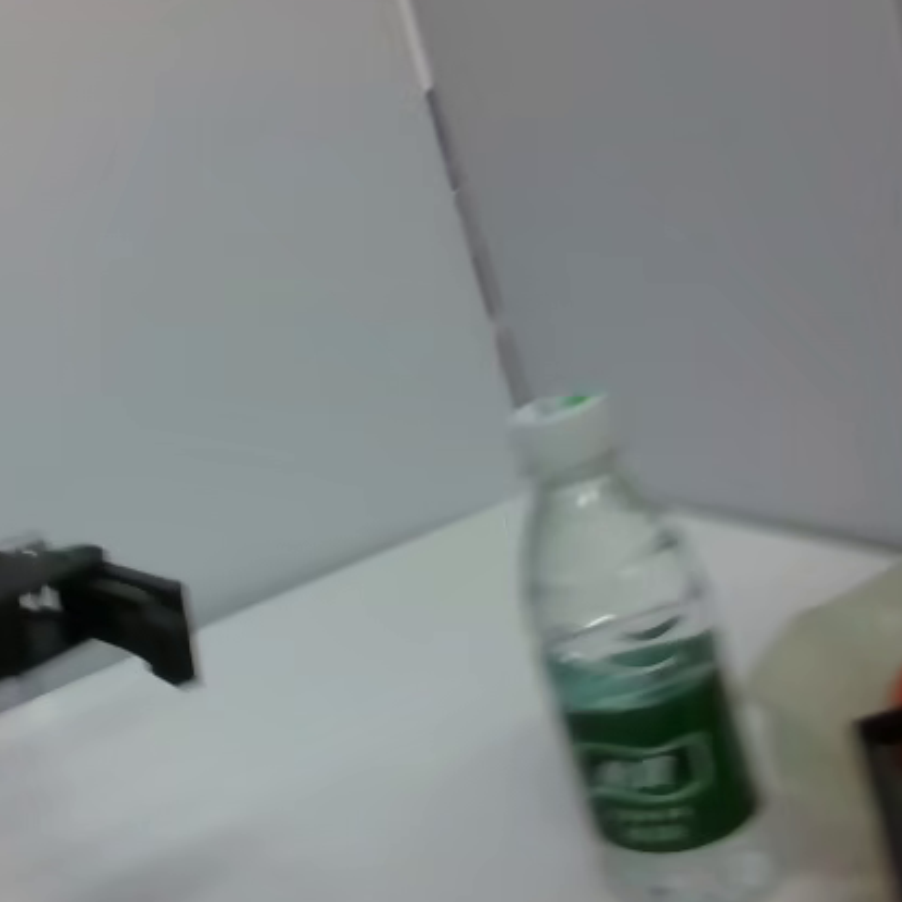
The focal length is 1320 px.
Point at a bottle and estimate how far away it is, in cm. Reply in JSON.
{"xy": [615, 598], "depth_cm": 42.1}
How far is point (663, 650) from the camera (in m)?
0.423
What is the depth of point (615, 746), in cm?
43.5
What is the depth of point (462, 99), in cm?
89.4
